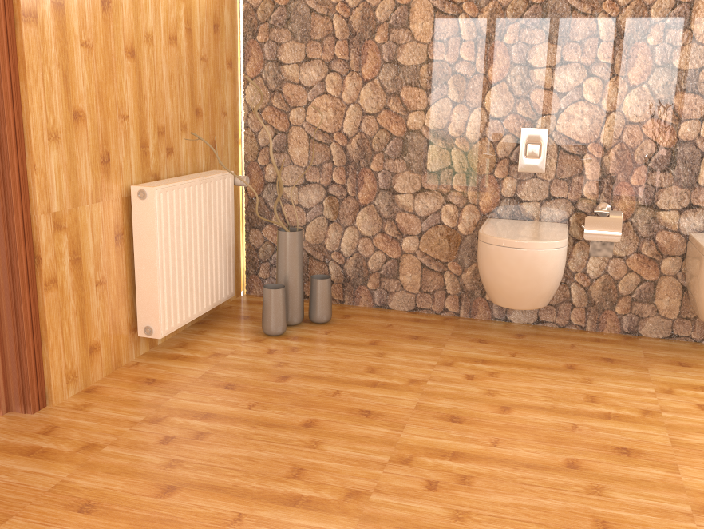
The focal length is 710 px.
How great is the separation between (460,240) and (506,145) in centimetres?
49

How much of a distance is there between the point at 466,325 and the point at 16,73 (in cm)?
217

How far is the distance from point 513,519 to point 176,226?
171cm

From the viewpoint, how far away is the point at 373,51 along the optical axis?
332cm

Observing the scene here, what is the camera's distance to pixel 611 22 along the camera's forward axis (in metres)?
3.01

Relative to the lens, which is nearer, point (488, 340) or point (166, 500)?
point (166, 500)

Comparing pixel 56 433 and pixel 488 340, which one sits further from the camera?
pixel 488 340

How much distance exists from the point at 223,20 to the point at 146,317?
4.84ft

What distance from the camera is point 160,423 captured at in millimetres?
2309

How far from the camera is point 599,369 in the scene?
2.86 metres

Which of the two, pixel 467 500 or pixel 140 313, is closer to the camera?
pixel 467 500

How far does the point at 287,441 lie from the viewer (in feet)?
7.24

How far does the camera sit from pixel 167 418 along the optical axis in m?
2.35

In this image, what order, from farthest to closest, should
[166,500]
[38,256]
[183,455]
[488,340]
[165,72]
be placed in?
1. [488,340]
2. [165,72]
3. [38,256]
4. [183,455]
5. [166,500]

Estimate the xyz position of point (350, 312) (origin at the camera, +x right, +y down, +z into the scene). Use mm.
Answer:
(-10, 239, 3553)

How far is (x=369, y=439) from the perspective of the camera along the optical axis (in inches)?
88.0

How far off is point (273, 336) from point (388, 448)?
1113 millimetres

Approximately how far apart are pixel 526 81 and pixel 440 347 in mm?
1245

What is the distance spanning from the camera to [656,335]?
3.23 m

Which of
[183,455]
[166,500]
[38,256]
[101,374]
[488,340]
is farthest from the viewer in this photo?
[488,340]

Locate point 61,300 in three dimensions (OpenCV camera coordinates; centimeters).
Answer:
(-98, 12, 240)

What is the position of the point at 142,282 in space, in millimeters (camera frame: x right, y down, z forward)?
(-816, 70, 2766)

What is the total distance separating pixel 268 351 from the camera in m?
2.98
